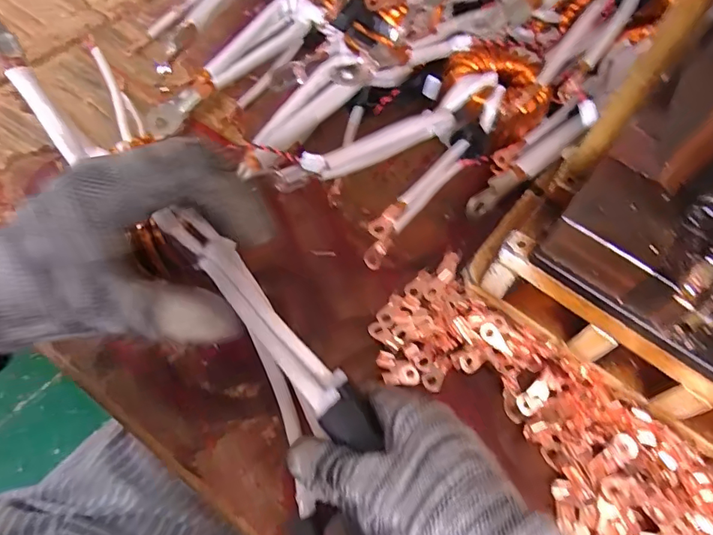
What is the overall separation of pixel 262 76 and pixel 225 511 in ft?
1.117

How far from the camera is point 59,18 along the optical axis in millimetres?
462

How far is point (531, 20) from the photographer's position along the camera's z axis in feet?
1.265

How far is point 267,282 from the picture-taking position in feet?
1.063

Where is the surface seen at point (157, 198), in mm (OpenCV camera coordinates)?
(-78, -27, 188)

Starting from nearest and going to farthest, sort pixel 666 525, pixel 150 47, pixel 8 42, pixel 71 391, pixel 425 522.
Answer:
pixel 425 522 < pixel 666 525 < pixel 8 42 < pixel 150 47 < pixel 71 391

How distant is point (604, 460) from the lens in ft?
0.911

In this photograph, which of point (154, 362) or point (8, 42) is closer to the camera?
point (154, 362)

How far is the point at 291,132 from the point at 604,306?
9.89 inches

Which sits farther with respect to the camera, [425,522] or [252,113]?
[252,113]

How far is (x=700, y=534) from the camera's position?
0.261 m

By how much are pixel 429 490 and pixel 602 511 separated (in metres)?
0.146

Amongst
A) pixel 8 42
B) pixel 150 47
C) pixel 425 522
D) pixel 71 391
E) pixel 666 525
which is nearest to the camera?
pixel 425 522

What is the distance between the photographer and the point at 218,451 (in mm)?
267

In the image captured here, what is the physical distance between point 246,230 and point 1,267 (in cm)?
9.9

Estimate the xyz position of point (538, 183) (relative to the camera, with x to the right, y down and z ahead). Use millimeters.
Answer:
(144, -66, 378)

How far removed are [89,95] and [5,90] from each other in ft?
0.209

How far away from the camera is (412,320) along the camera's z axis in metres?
0.314

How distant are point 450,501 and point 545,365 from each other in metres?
0.160

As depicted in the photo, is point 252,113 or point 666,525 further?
point 252,113

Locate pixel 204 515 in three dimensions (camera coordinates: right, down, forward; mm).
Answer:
(-118, 192, 371)

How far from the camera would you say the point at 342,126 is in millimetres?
398

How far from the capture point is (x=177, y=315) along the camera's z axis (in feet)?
0.579
